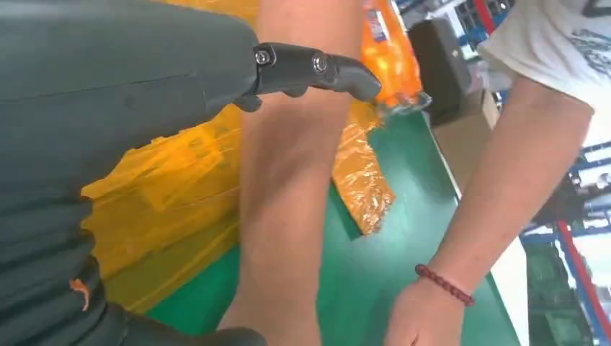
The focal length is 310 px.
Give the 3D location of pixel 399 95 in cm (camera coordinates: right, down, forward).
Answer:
(14.6, -13.0, 50.2)

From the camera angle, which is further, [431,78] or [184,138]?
[431,78]

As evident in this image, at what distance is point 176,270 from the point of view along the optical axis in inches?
8.58

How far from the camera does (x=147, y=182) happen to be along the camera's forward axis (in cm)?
21.5

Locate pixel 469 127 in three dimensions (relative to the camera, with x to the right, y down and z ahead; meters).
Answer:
(0.371, -0.111, 0.712)

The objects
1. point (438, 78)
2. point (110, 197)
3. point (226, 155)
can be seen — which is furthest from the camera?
point (438, 78)

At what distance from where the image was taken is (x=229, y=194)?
0.860ft

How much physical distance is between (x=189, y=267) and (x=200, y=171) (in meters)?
0.075

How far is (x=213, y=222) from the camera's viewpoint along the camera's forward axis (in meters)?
0.250

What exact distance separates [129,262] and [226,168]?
10.5cm

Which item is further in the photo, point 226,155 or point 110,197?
point 226,155

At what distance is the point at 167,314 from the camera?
0.205 m

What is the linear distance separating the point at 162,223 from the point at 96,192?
0.046 metres

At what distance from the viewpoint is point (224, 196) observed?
259 mm

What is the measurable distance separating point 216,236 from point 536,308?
2.696m

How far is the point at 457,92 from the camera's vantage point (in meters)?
0.705

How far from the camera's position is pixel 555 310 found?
2114mm

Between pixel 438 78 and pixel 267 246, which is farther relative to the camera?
pixel 438 78

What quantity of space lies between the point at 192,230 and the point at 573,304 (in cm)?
278.1

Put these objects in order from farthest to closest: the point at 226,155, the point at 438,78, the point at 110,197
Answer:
the point at 438,78
the point at 226,155
the point at 110,197

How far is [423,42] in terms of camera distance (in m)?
0.707

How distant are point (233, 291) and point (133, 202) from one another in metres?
0.103

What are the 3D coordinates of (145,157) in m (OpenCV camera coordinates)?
(-0.118, -0.012, 0.219)
